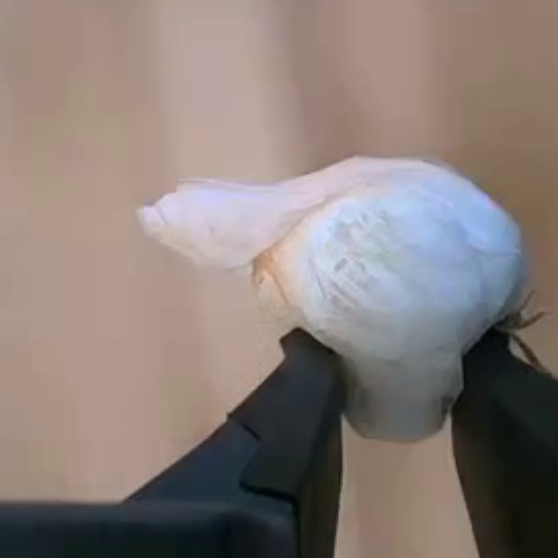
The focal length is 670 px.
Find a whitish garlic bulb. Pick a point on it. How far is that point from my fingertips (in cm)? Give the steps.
Where the fingertips would meet: at (391, 373), depth ≈ 11.0 cm
Whitish garlic bulb: at (384, 282), depth ≈ 9.1 cm
Forward = object depth - fingertip depth = 9.1 - 11.0 = -1.9 cm
Right of the fingertips ≈ -0.3 cm
Down from the fingertips ≈ -1.6 cm
Distance = √(forward² + right² + down²) = √((-1.9)² + (-0.3)² + (-1.6)²) = 2.5 cm
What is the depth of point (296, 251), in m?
0.098
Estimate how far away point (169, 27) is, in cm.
19.8
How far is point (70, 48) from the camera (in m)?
0.202
